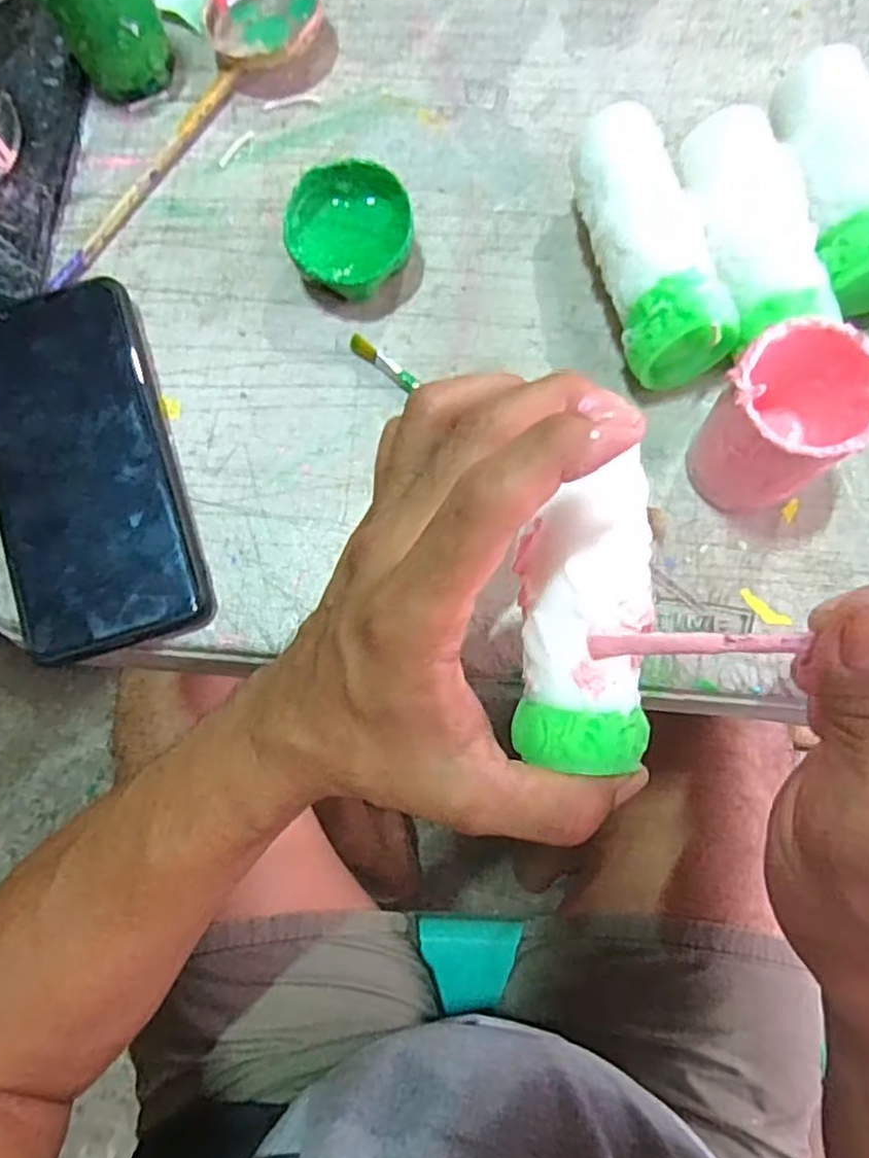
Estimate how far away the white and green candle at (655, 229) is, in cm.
29.2
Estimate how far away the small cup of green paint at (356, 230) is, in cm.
30.8
